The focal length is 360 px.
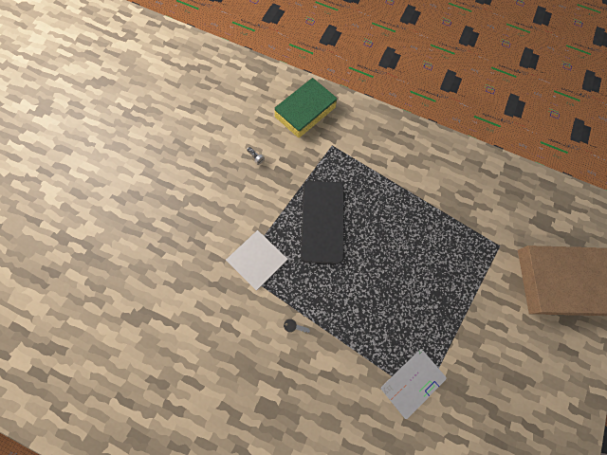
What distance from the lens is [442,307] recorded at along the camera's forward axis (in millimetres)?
565

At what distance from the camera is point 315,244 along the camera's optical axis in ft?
1.906

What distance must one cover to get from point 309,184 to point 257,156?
0.332 feet

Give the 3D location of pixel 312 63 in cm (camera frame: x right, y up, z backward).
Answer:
(4.2, 76.6, -167.4)

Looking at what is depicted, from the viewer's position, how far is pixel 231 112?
2.184 ft

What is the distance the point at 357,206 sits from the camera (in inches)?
24.20

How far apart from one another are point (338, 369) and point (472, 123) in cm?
144.7

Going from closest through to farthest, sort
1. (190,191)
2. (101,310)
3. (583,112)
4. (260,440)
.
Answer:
(260,440), (101,310), (190,191), (583,112)

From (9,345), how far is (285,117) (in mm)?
550

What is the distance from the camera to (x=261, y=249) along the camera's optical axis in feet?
1.899

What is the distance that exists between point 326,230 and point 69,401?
44.3 centimetres

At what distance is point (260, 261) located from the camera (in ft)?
1.879

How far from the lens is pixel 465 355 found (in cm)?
54.3

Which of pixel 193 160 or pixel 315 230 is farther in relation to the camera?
pixel 193 160

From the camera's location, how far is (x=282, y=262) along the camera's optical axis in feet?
1.882

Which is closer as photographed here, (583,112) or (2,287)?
(2,287)

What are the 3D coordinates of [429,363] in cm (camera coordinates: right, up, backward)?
(18.7, -20.3, -53.6)
